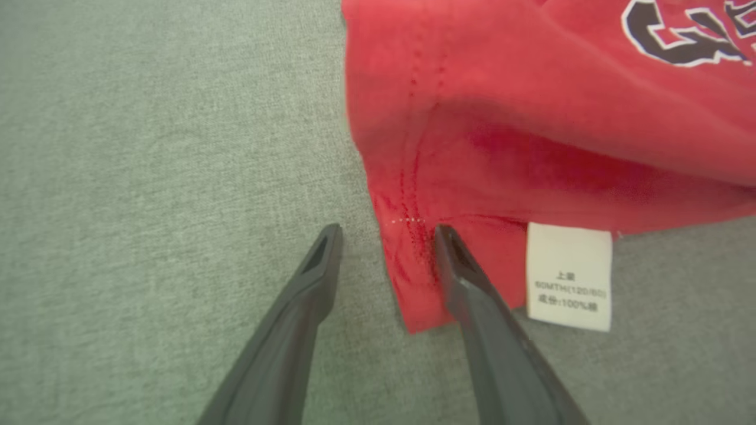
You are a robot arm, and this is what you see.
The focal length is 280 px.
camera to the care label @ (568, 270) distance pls around 3.6 inches
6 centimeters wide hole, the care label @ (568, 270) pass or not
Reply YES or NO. YES
